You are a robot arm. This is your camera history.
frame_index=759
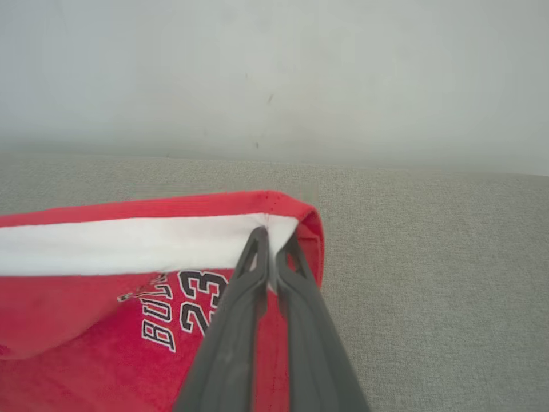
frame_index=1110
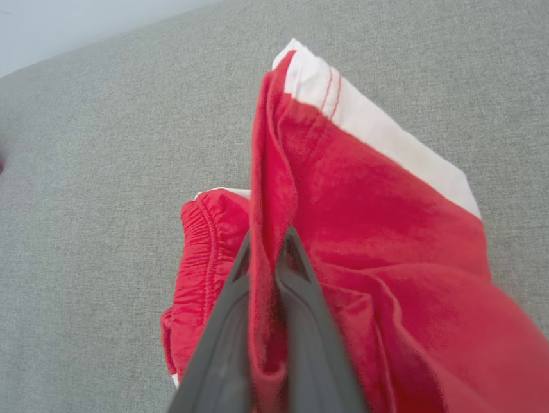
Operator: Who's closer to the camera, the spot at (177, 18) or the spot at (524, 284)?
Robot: the spot at (524, 284)
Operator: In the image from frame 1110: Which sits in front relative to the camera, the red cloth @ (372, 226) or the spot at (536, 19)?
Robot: the red cloth @ (372, 226)
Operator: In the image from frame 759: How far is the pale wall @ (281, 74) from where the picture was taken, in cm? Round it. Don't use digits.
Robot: thirty-seven centimetres
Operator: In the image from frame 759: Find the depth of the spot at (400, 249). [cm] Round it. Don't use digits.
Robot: twenty-five centimetres
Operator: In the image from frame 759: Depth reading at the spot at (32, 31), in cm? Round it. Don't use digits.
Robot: thirty-six centimetres
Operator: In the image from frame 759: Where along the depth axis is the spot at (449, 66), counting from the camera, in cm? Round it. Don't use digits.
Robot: thirty-three centimetres
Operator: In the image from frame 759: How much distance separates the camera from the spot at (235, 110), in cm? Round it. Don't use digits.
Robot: forty-two centimetres
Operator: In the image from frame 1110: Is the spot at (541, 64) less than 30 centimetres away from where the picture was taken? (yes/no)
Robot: yes
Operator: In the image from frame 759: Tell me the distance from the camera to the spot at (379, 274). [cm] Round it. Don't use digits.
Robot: twenty-four centimetres
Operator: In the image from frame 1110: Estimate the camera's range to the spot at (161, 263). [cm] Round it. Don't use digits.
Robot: twenty-two centimetres
